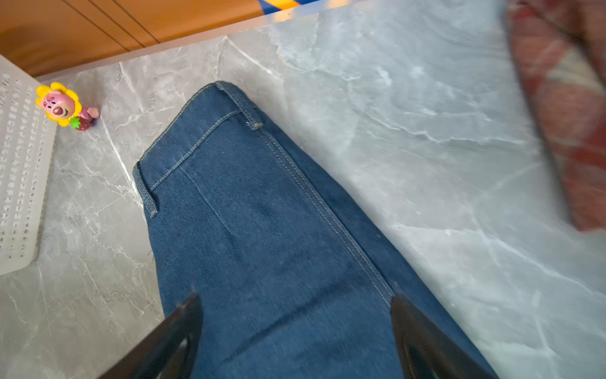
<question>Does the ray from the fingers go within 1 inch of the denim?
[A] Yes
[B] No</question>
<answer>[B]</answer>
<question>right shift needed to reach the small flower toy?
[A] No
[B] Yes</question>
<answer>[A]</answer>
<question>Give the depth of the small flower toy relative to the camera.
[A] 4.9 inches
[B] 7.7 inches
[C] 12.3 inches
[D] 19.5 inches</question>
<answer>[C]</answer>
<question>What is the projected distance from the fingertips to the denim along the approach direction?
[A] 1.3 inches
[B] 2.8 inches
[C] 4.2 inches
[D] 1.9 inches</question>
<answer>[C]</answer>
